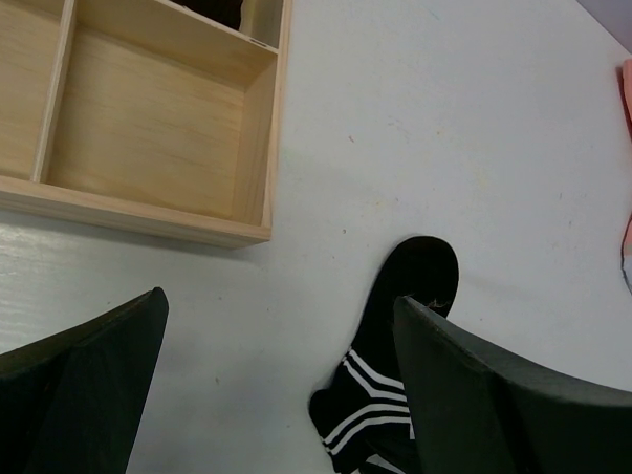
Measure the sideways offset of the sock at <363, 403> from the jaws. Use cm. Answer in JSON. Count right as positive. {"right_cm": 5.6}
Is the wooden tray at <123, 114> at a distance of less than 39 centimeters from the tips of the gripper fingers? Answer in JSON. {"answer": true}
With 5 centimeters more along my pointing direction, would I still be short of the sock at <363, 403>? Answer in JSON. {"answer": false}
